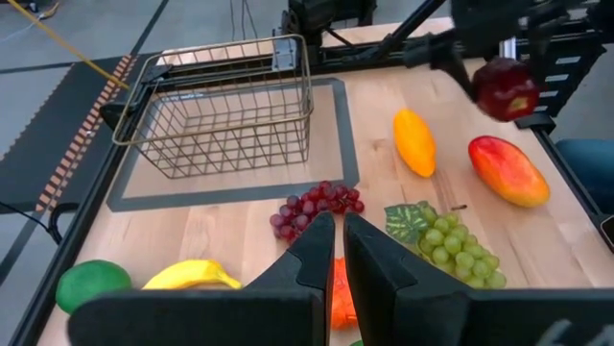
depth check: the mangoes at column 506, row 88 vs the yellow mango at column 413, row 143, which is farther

The yellow mango, I'd say.

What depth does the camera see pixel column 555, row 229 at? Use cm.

The camera is 40.0 centimeters from pixel column 555, row 229.

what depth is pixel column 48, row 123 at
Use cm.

208.1 centimeters or so.

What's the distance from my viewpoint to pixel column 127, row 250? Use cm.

Roughly 45.0 centimeters from the viewpoint.

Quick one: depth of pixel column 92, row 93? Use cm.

The camera is 224.9 centimeters from pixel column 92, row 93.

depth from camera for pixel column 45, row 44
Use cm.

286.5 centimeters or so.

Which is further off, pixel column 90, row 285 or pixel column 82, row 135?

The more distant is pixel column 82, row 135.

